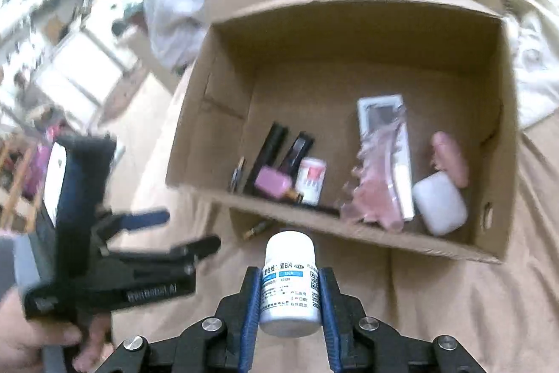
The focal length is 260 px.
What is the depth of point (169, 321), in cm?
26.5
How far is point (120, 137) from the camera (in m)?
1.490
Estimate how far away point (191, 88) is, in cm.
22.4
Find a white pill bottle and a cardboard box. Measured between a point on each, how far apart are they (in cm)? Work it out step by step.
White pill bottle: at (291, 280), depth ≈ 10.6 cm
Cardboard box: at (505, 178), depth ≈ 13.2 cm
Gap in the image plane ≈ 15.4 cm
Depth gap = 13.2 − 10.6 = 2.6 cm
Total distance = √(gap in the image plane² + depth gap²) = √(15.4² + 2.6²) = 15.6 cm
